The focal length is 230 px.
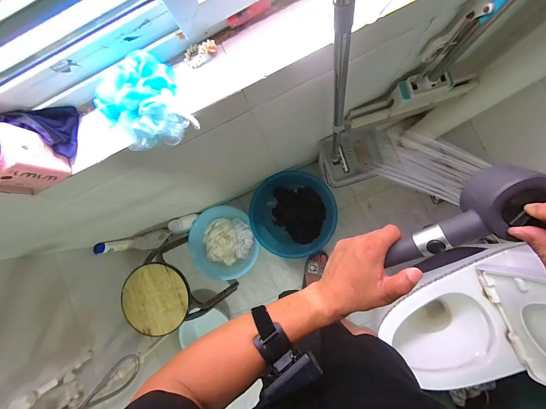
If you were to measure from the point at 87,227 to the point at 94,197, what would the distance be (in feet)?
0.436

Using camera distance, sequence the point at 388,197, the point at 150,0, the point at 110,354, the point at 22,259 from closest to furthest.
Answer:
the point at 150,0, the point at 22,259, the point at 110,354, the point at 388,197

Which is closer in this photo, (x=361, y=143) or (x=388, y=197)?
(x=361, y=143)

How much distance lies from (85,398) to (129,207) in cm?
71.7

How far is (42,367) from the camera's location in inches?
28.55

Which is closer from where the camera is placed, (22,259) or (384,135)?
(22,259)

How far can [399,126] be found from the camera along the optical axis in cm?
119.6

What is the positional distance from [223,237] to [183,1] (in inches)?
42.06

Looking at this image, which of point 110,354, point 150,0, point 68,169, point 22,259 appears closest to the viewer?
point 150,0

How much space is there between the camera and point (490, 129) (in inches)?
36.49

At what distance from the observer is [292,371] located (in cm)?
28.0

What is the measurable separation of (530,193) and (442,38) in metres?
0.457

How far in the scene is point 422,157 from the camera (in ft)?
3.986

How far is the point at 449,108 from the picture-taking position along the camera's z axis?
1014mm

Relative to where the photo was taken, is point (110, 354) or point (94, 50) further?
point (110, 354)

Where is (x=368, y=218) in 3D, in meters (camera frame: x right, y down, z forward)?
(0.499, 0.072, 1.223)

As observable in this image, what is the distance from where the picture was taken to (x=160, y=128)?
1.170 ft

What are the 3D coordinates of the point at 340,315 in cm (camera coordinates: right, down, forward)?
(8.4, 13.8, 29.2)

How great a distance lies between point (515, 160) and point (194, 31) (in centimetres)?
118.8

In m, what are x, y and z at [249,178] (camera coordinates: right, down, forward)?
(-0.131, -0.142, 1.292)

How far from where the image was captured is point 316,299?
299 millimetres

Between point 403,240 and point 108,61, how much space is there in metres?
0.526

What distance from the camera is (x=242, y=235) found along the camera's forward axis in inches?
49.92
